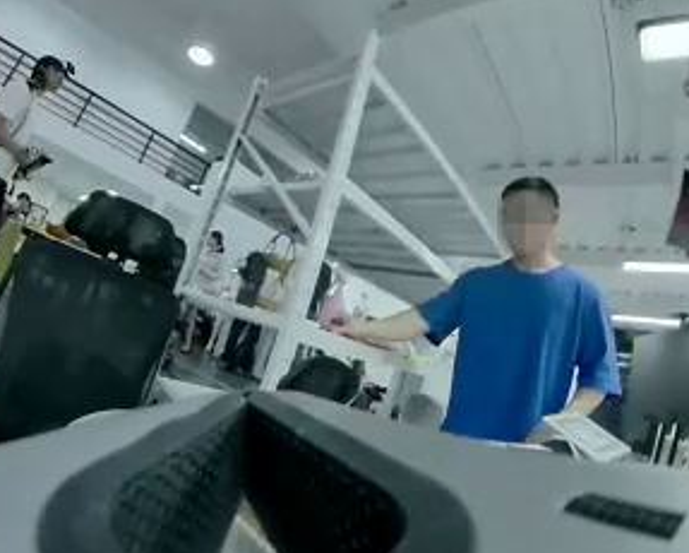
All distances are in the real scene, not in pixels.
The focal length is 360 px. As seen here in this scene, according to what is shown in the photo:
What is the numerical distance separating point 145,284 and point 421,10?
1.974 meters

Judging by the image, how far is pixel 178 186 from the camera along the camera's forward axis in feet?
20.822

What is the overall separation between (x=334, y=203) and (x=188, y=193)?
650.7 cm

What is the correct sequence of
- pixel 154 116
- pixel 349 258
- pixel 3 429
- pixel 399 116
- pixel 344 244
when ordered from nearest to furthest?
pixel 3 429
pixel 399 116
pixel 344 244
pixel 349 258
pixel 154 116

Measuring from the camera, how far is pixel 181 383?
1.273m

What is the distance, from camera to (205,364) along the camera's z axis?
3767 millimetres

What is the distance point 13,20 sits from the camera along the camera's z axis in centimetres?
340.9

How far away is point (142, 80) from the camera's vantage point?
5492 millimetres

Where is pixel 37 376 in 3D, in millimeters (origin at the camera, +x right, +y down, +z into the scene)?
(-781, 302, 728)

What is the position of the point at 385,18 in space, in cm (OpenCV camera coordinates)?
(32.1, -150.7, 186.6)

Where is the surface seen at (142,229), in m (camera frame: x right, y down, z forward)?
(-0.604, -0.132, 0.968)

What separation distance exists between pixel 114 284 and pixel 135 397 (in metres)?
0.342

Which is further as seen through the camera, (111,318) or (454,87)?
(454,87)

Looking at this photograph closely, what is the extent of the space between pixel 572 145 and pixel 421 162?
199.4 centimetres

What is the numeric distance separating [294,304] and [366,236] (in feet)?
2.186

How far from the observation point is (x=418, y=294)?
2.293 m

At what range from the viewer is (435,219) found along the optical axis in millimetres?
2198

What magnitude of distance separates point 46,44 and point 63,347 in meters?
6.750

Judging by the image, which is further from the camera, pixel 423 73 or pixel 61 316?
pixel 423 73

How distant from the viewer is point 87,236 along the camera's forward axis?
0.859 meters

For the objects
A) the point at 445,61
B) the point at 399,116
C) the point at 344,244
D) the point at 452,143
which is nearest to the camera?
the point at 399,116

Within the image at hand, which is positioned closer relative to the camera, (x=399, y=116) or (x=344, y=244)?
(x=399, y=116)

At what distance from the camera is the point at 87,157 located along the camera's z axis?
195.93 inches
